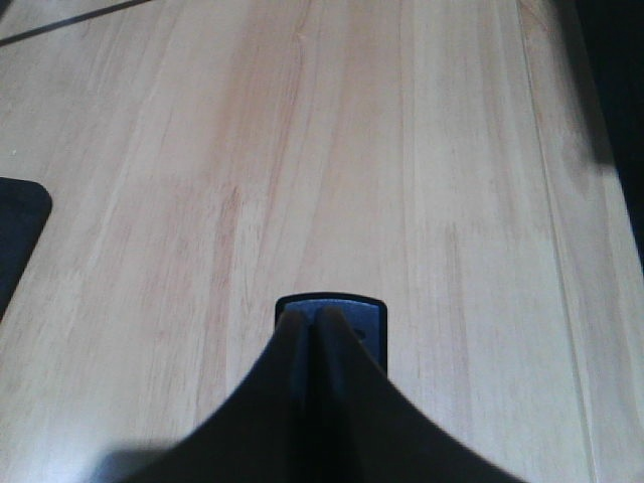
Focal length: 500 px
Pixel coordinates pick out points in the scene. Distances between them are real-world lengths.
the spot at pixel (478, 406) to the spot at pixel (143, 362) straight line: 15 cm
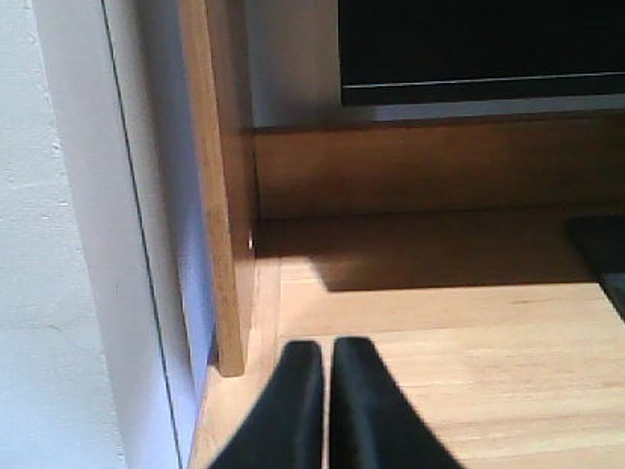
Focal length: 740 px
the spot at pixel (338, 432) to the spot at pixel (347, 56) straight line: 37 cm
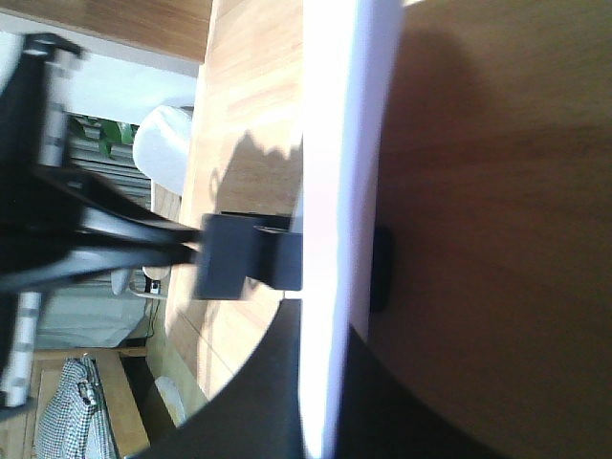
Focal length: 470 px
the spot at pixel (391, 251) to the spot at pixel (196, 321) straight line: 29 cm
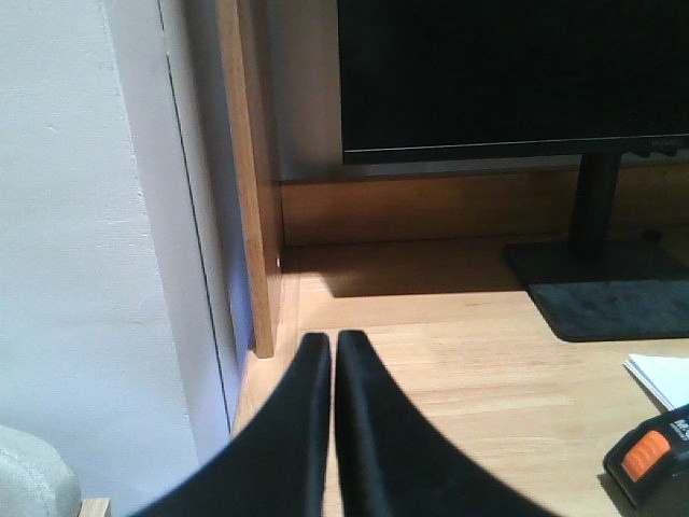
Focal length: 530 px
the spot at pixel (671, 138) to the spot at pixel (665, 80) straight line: 5 cm
